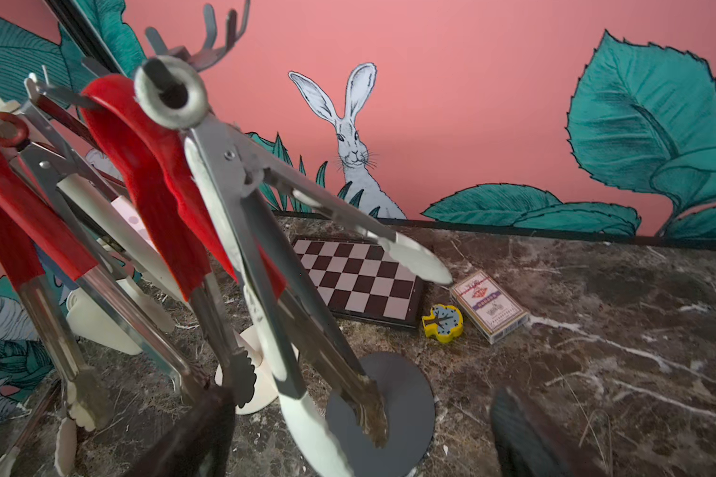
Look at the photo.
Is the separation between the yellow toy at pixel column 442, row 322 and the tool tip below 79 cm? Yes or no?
Yes
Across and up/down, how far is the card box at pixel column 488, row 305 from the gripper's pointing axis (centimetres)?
17.9 cm to the right, 21.1 cm down
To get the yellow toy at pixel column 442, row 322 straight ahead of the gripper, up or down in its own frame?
Down
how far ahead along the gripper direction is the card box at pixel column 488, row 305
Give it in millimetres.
Around 285 mm
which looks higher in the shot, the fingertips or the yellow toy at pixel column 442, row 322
The yellow toy at pixel column 442, row 322
